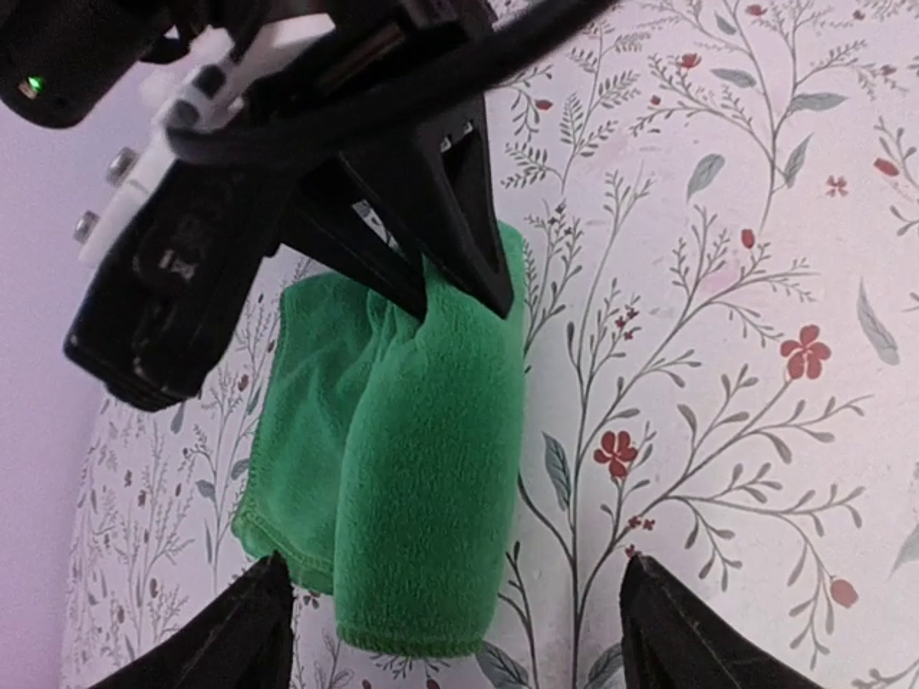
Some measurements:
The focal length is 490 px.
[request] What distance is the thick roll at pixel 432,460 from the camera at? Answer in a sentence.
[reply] It's 13.8cm away.
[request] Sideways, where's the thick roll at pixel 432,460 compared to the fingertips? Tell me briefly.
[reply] 0.7cm left.
